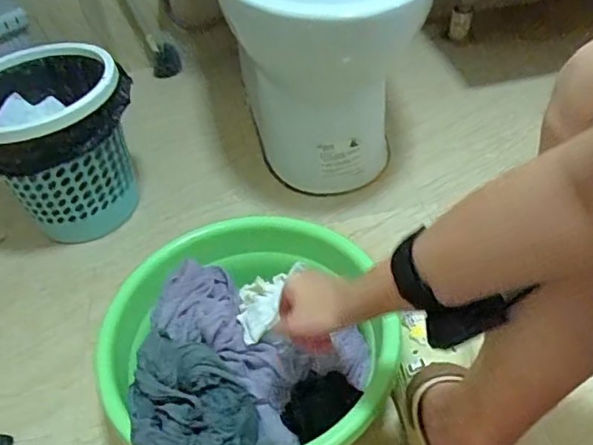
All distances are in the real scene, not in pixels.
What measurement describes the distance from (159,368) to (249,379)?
102mm

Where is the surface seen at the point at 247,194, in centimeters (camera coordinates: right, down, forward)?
(-9.1, -5.1, 98.0)

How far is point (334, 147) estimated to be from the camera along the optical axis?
926 millimetres

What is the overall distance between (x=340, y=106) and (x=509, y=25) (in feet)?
2.509

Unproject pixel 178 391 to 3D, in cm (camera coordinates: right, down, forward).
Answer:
(-12.7, 18.1, 58.1)

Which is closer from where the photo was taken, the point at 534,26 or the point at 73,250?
the point at 73,250

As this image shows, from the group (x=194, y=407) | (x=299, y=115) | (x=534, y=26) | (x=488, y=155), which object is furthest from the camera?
(x=534, y=26)

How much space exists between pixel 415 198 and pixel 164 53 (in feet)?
2.362

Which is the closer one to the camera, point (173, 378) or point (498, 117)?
point (173, 378)

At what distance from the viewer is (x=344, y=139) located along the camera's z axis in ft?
3.005

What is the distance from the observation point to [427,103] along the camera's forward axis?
1145 millimetres

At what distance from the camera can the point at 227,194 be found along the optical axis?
983 mm

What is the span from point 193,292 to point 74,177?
0.992 ft

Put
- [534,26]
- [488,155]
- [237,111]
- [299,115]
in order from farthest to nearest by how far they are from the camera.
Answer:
[534,26] > [237,111] > [488,155] > [299,115]

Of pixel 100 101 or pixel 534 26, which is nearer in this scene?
pixel 100 101

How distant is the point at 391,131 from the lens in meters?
1.071

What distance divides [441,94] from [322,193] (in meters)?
0.383

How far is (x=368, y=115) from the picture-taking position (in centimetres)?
89.0

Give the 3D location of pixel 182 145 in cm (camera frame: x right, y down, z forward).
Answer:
(-23.6, -16.0, 110.7)

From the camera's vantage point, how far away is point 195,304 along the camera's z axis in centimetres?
70.8

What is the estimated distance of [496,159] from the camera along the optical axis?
1.017 metres

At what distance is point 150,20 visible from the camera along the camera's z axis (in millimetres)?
1205

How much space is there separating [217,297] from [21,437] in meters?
0.313
